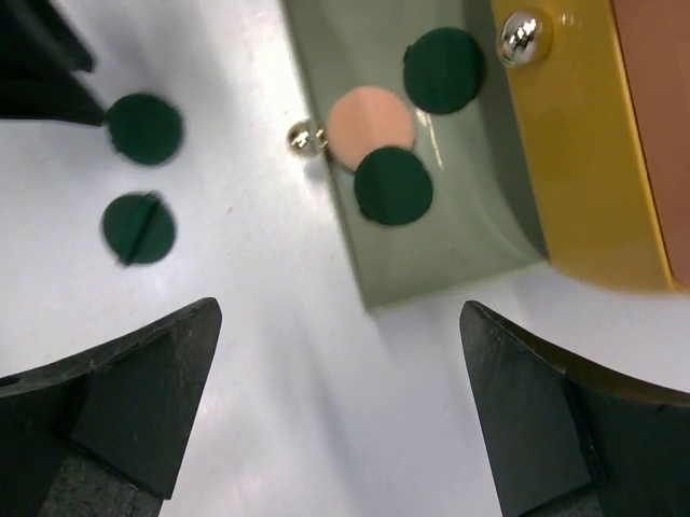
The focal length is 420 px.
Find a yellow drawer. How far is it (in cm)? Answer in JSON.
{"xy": [577, 161], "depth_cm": 17.3}
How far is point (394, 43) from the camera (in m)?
0.279
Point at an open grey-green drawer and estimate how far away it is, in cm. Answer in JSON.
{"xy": [453, 248], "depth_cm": 25.6}
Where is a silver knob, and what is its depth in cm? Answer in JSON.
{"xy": [522, 35], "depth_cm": 16.9}
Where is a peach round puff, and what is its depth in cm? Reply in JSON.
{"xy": [367, 121], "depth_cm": 27.9}
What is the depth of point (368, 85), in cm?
28.5
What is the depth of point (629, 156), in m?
0.145
